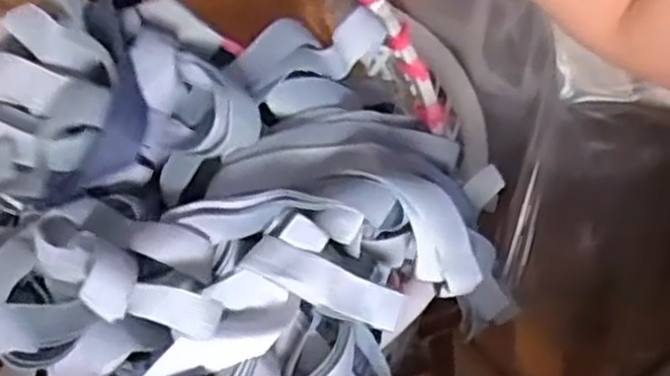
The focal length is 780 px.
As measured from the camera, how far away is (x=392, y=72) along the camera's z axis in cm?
56.2

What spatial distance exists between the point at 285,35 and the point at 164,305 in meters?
0.199

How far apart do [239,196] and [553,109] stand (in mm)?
260

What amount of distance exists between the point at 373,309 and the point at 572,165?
9.49 inches

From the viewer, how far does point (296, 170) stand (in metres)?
0.462

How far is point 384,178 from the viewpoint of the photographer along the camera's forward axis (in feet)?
1.443

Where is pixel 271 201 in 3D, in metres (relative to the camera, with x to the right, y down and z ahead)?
(-0.034, 0.008, 0.434)

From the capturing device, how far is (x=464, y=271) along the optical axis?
0.463 meters

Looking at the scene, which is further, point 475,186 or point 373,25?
point 475,186

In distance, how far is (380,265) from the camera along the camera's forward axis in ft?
1.625

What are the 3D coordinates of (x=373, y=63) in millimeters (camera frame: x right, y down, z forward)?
(28, -89, 562)

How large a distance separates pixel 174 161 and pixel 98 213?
0.055 meters

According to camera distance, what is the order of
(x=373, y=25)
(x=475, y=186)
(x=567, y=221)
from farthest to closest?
(x=567, y=221), (x=475, y=186), (x=373, y=25)

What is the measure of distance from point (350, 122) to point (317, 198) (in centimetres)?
8.7

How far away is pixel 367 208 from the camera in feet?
1.410

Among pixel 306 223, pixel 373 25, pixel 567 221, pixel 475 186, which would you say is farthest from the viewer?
pixel 567 221

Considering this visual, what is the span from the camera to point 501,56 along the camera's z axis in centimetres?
64.8

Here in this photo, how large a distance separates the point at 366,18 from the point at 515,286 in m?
0.345

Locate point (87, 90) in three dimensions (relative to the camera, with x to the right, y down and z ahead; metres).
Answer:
(-0.139, -0.055, 0.455)

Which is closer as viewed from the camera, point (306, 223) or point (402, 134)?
point (306, 223)

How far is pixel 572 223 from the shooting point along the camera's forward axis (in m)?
0.647

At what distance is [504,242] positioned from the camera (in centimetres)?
71.1

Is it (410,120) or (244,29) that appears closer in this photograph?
(410,120)
